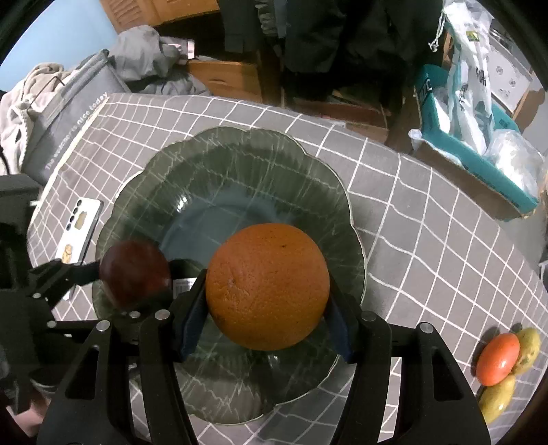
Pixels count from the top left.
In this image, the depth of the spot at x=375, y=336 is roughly 0.061 metres.
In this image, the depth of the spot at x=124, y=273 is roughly 0.135 metres.
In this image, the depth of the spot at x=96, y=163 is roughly 0.278 metres.
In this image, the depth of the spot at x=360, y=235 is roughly 0.164 metres.
